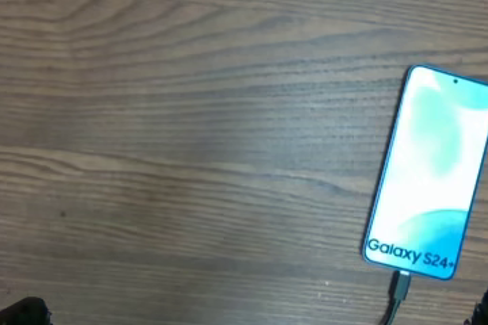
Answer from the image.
[request] Please report the distance between the lens and the phone. Reply in plain English.
[reply] Relative to the camera, the phone sits at a depth of 13.4 in.
[request] Need to know how long the phone is before moving on. Reply in plain English.
[reply] Measured along its longest side, the phone is about 6.2 in.
[request] How wide must the gripper open to fit around the phone? Reply in plain English.
[reply] The span of the phone from edge to edge is 2.9 in.
